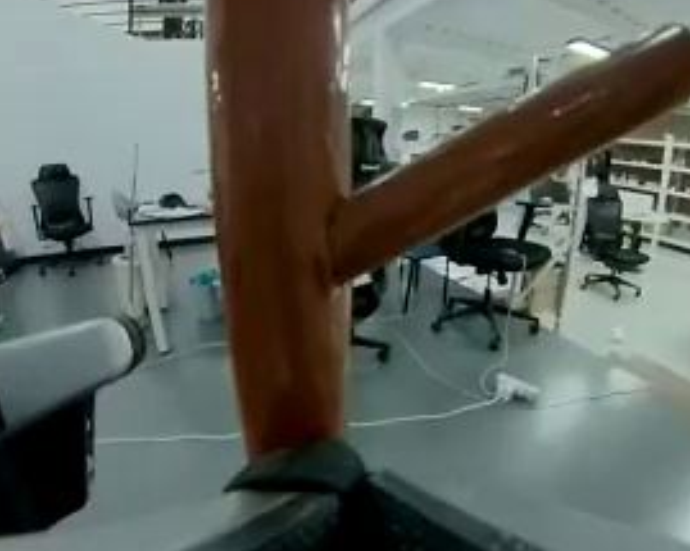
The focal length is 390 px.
The surface at column 52, row 126 sits 361 cm from the camera.
The range from the camera to the surface at column 419, row 390 is 177 cm.
When the surface at column 198, row 467 and the surface at column 129, row 116 are compared by camera distance, the farther is the surface at column 129, row 116.
Judging by eye, the surface at column 93, row 216 is 402 cm from the camera.
The distance between the lens and the surface at column 6, row 260 is 340 cm.
The camera sees the surface at column 647, row 303 at a depth of 349 cm.
